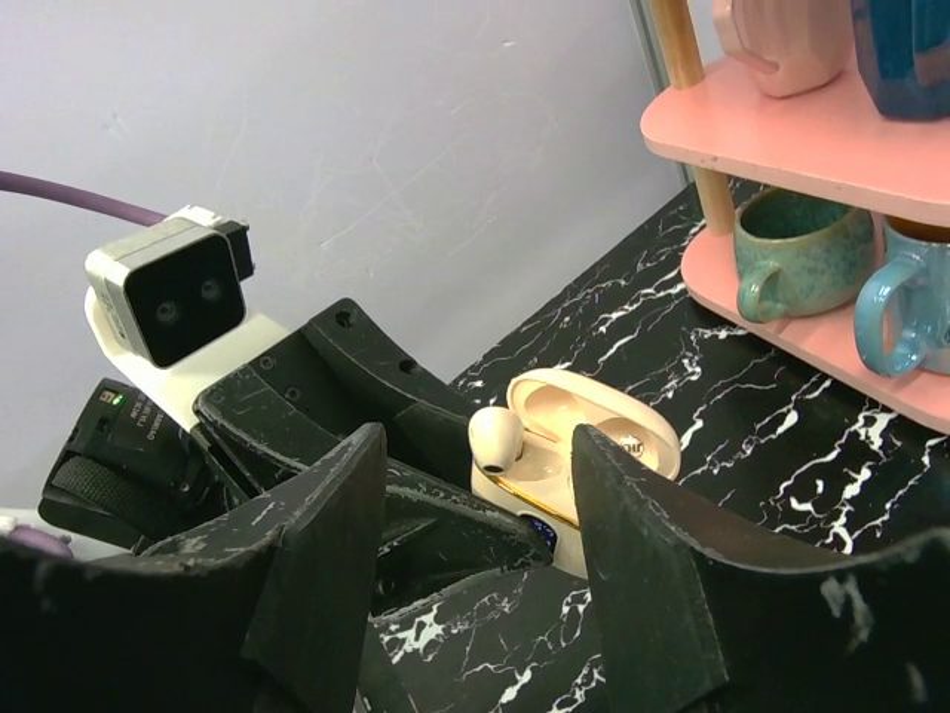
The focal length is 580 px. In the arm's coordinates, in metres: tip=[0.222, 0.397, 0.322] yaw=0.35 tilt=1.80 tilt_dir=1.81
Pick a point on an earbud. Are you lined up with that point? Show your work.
Earbud: at (496, 430)
Spot straight below the gripper: (510, 490)
Gap right in the picture ≈ 0.004 m
Gap up in the picture ≈ 0.008 m
Picture right, in the arm's axes = (cos(yaw), sin(yaw)) = (cos(0.35), sin(0.35)) = (0.939, 0.343)
Picture up, in the arm's axes = (-sin(yaw), cos(yaw)) = (-0.343, 0.939)
Move = gap right × picture right + gap up × picture up = 0.004 × (0.939, 0.343) + 0.008 × (-0.343, 0.939) = (0.001, 0.009) m
Goal = tip + move = (0.222, 0.397) + (0.001, 0.009) = (0.223, 0.406) m
Length of the move = √(0.001² + 0.009²) = 0.009 m
Lined up (within 0.02 m)? 0.009 < 0.02, so yes
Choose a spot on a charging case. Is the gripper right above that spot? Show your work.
Charging case: at (552, 400)
Spot straight below the gripper: (510, 490)
Gap right in the picture ≈ 0.019 m
Gap up in the picture ≈ 0.020 m
Picture right, in the arm's axes = (cos(yaw), sin(yaw)) = (cos(0.35), sin(0.35)) = (0.939, 0.343)
Picture up, in the arm's axes = (-sin(yaw), cos(yaw)) = (-0.343, 0.939)
Move = gap right × picture right + gap up × picture up = 0.019 × (0.939, 0.343) + 0.020 × (-0.343, 0.939) = (0.011, 0.025) m
Goal = tip + move = (0.222, 0.397) + (0.011, 0.025) = (0.233, 0.422) m
Length of the move = √(0.011² + 0.025²) = 0.027 m
Lined up (within 0.02 m)? 0.027 ≥ 0.02, so no
